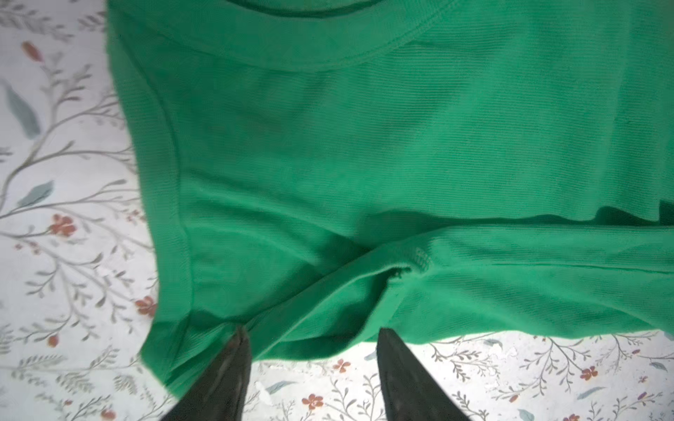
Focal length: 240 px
In gripper-forward terms, how far away is the green fabric located at (x=408, y=165) from the tips? Answer in cm.
8.9cm
The green fabric located at (x=408, y=165) sideways from the fingers: how far? Answer in cm.
right: 6.2cm
